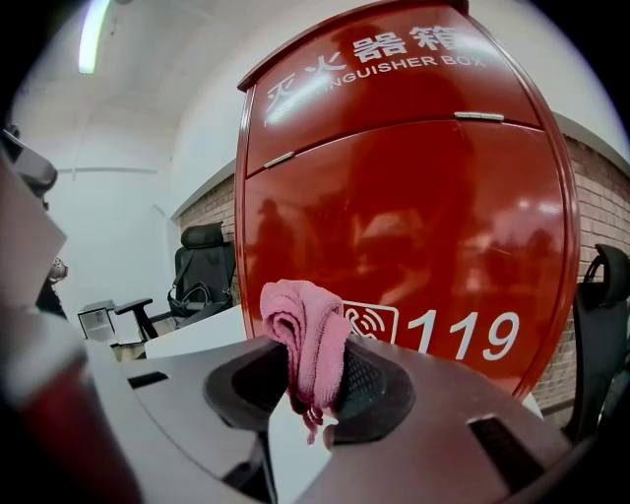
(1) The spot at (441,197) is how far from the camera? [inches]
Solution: It's 2.6 inches away.
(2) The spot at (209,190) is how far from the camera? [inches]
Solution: It's 42.1 inches away.
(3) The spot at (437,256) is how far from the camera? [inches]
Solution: It's 2.8 inches away.
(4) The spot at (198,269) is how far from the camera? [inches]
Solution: It's 32.5 inches away.
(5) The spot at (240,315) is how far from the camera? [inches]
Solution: It's 18.0 inches away.
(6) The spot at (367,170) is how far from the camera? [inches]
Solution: It's 3.5 inches away.
